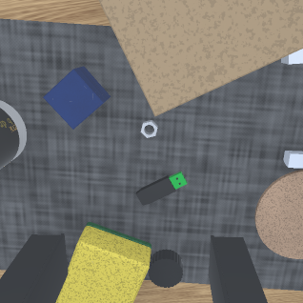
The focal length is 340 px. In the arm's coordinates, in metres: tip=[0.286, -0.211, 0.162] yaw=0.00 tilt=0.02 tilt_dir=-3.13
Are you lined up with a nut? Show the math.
Nut: at (149, 133)
Going straight down, the gripper lands at: (160, 128)
Offset right in the image ~ -0.010 m
Offset up in the image ~ -0.004 m
Image right, in the arm's axes = (cos(yaw), sin(yaw)) = (cos(0.00), sin(0.00)) = (1.000, 0.000)
Image up, in the arm's axes = (-sin(yaw), cos(yaw)) = (0.000, 1.000)
Move = offset right * image right + offset up * image up = -0.010 * (1.000, 0.000) + (-0.004) * (0.000, 1.000) = (-0.010, -0.004) m
New position = tip + move = (0.286, -0.211) + (-0.010, -0.004) = (0.276, -0.215) m
Distance to move = sqrt((-0.010)**2 + (-0.004)**2) = 0.011 m
Lined up (within 0.02 m)? 0.011 < 0.02, so yes
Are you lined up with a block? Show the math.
Block: at (76, 96)
Going straight down, the gripper lands at: (160, 128)
Offset right in the image ~ -0.061 m
Offset up in the image ~ 0.031 m
Image right, in the arm's axes = (cos(yaw), sin(yaw)) = (cos(0.00), sin(0.00)) = (1.000, 0.000)
Image up, in the arm's axes = (-sin(yaw), cos(yaw)) = (0.000, 1.000)
Move = offset right * image right + offset up * image up = -0.061 * (1.000, 0.000) + 0.031 * (0.000, 1.000) = (-0.061, 0.031) m
New position = tip + move = (0.286, -0.211) + (-0.061, 0.031) = (0.225, -0.180) m
Distance to move = sqrt((-0.061)**2 + 0.031**2) = 0.068 m
Lined up (within 0.02 m)? 0.068 >= 0.02, so no
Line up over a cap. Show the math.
Cap: at (166, 269)
Going straight down, the gripper lands at: (160, 128)
Offset right in the image ~ 0.007 m
Offset up in the image ~ -0.131 m
Image right, in the arm's axes = (cos(yaw), sin(yaw)) = (cos(0.00), sin(0.00)) = (1.000, 0.000)
Image up, in the arm's axes = (-sin(yaw), cos(yaw)) = (0.000, 1.000)
Move = offset right * image right + offset up * image up = 0.007 * (1.000, 0.000) + (-0.131) * (0.000, 1.000) = (0.007, -0.131) m
New position = tip + move = (0.286, -0.211) + (0.007, -0.131) = (0.293, -0.342) m
Distance to move = sqrt(0.007**2 + (-0.131)**2) = 0.131 m
Lined up already (within 0.02 m)? 0.131 >= 0.02, so no
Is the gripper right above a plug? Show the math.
Plug: at (160, 188)
Going straight down, the gripper lands at: (160, 128)
Offset right in the image ~ 0.001 m
Offset up in the image ~ -0.052 m
Image right, in the arm's axes = (cos(yaw), sin(yaw)) = (cos(0.00), sin(0.00)) = (1.000, 0.000)
Image up, in the arm's axes = (-sin(yaw), cos(yaw)) = (0.000, 1.000)
Move = offset right * image right + offset up * image up = 0.001 * (1.000, 0.000) + (-0.052) * (0.000, 1.000) = (0.001, -0.052) m
New position = tip + move = (0.286, -0.211) + (0.001, -0.052) = (0.287, -0.263) m
Distance to move = sqrt(0.001**2 + (-0.052)**2) = 0.052 m
Lined up (within 0.02 m)? 0.052 >= 0.02, so no
